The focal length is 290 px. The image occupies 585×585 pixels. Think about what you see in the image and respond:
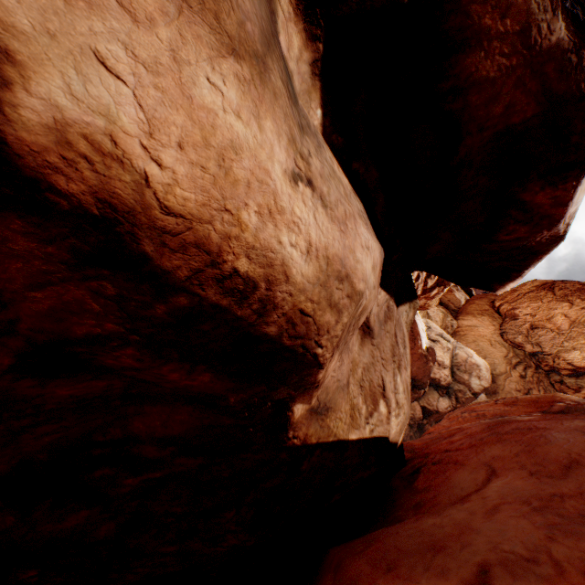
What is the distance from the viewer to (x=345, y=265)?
2.11 m

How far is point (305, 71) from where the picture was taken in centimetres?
202

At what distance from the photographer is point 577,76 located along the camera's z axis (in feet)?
8.44

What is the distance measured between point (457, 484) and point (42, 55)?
16.7 ft

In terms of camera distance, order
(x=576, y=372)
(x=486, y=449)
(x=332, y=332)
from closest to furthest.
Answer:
(x=332, y=332) < (x=486, y=449) < (x=576, y=372)

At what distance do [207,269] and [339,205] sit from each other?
3.81 ft

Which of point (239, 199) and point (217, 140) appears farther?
point (239, 199)

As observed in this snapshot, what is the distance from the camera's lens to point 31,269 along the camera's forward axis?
1132mm

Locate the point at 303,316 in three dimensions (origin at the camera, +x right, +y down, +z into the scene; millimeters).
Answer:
(64, 147, 1772)

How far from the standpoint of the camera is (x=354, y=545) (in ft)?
8.35

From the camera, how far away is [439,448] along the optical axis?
5527 millimetres

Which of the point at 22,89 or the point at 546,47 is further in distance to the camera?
the point at 546,47

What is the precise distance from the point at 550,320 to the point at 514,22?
133 ft

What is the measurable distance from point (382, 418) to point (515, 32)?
4.18 meters

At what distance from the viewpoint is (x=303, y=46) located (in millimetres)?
1896

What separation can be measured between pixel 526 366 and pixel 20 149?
150ft

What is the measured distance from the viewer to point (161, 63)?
3.37 feet

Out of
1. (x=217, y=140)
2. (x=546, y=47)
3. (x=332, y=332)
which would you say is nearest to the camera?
(x=217, y=140)

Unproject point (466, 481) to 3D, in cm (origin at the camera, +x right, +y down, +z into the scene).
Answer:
(220, 238, 369)

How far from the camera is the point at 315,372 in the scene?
204cm

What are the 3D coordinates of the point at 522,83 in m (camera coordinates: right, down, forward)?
(1.99, -1.81, 2.54)

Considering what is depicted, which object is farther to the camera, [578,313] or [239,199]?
[578,313]

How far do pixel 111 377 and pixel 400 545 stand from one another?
7.78 feet
